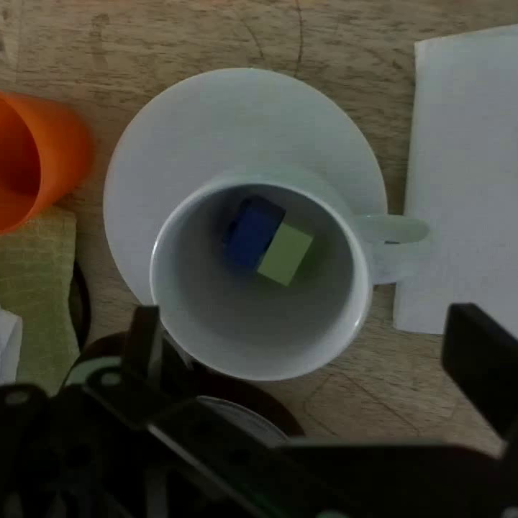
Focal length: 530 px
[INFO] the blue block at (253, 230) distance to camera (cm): 28.6
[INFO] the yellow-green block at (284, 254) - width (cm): 1.9
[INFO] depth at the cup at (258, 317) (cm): 27.6
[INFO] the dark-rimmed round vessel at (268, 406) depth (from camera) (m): 0.349
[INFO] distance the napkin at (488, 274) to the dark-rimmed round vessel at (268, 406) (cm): 15.7
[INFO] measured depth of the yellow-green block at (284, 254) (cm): 28.5
